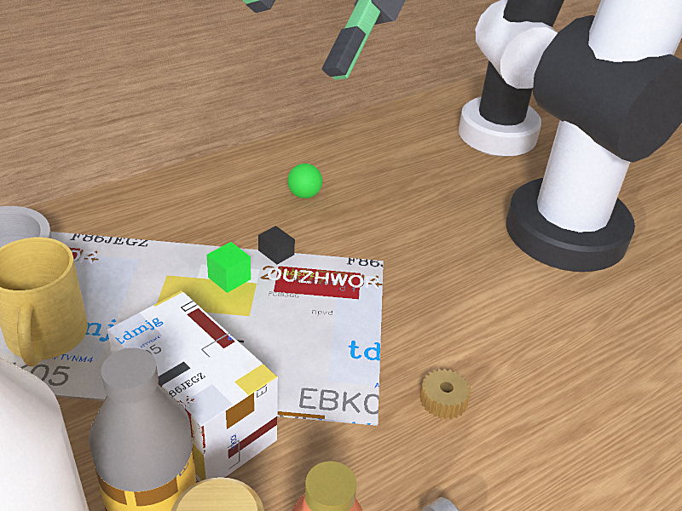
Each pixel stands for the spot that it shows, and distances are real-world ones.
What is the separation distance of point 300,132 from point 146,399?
23.91 inches

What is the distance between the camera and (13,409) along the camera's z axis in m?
0.318

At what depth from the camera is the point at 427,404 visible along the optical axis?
0.650 meters

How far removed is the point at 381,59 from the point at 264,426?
8.436 feet

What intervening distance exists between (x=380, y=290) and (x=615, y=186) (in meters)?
0.260

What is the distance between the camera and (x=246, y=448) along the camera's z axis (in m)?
0.591

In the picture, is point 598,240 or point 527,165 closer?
point 598,240

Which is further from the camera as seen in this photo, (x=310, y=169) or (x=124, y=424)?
(x=310, y=169)

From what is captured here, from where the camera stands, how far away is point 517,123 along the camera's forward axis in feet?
3.168

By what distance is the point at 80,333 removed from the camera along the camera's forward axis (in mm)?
683

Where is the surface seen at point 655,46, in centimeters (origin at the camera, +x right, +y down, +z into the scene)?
(27.8, -18.4, 67.4)

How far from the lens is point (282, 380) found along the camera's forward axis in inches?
26.29

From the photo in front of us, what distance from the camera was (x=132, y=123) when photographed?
2518mm

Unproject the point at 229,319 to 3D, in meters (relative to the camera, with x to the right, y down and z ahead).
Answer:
(-0.105, 0.061, 0.720)

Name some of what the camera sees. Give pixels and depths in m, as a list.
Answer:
- ball [304, 180]: 0.849 m
- cube [228, 266]: 0.731 m

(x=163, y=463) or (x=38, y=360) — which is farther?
(x=38, y=360)

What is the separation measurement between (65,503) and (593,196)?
595 mm

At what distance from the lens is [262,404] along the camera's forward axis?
573 millimetres
